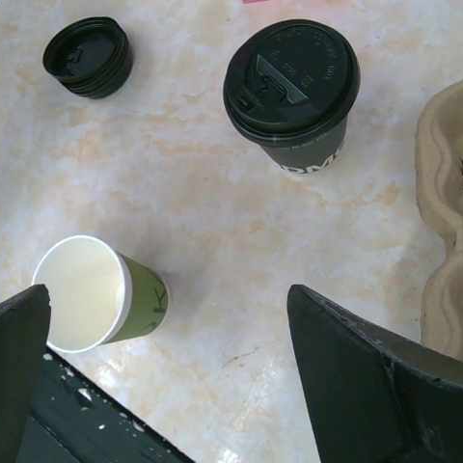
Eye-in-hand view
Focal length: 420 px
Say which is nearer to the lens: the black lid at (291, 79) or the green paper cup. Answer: The black lid.
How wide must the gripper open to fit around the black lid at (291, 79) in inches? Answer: 3.4 in.
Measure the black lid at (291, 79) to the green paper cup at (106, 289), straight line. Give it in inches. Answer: 9.1 in.
